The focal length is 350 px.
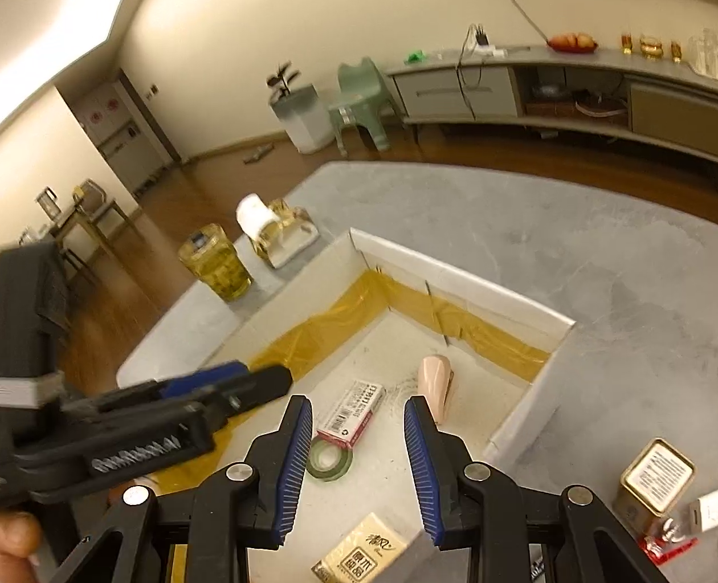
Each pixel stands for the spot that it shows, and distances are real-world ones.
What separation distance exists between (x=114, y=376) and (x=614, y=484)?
2.005 m

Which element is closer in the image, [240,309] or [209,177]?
[240,309]

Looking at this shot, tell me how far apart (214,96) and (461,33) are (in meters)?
2.695

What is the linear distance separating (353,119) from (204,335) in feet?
5.501

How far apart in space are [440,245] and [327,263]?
0.627 feet

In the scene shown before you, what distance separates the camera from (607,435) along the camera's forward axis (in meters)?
0.219

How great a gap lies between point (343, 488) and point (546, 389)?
0.657 feet

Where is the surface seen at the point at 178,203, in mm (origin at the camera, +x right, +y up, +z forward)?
(-1781, 902, 3084)

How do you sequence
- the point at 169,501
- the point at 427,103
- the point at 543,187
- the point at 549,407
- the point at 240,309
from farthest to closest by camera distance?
the point at 427,103 → the point at 240,309 → the point at 543,187 → the point at 549,407 → the point at 169,501

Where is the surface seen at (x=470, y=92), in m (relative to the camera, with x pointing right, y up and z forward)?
(0.486, 0.881, 1.310)

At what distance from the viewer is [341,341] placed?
37.6cm

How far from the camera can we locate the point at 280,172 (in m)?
2.342

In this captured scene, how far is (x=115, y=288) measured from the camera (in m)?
2.355

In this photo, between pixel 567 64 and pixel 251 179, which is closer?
pixel 567 64

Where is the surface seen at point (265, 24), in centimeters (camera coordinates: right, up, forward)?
(-67.2, 197.5, 195.1)

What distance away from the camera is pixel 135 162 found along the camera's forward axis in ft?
14.422

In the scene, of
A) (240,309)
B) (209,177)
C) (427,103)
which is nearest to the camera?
(240,309)

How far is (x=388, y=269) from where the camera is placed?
0.329 m

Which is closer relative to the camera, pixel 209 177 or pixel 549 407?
pixel 549 407

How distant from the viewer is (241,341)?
0.979 ft

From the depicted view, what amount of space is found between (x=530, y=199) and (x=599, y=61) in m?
1.084

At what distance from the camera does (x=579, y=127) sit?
1090 millimetres

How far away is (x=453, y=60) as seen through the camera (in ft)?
4.206
